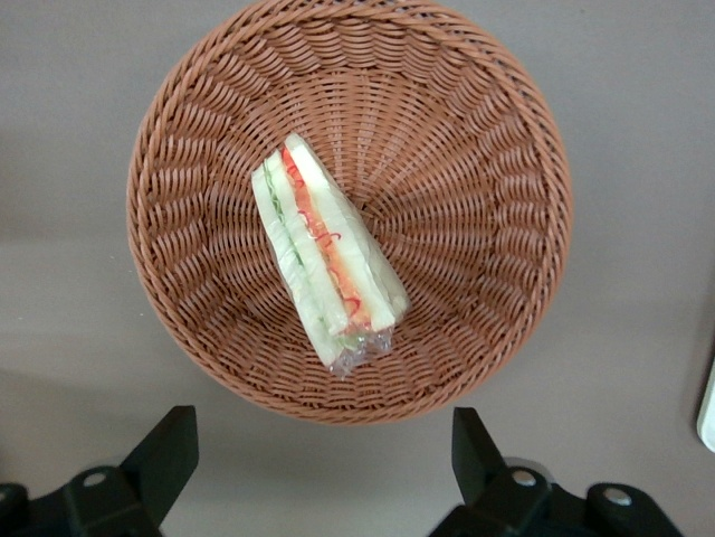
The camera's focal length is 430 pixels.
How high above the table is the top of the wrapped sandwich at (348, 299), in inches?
~5.1in
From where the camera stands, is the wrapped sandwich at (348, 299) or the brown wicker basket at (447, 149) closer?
The wrapped sandwich
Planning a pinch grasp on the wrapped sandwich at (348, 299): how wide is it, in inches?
~2.2in
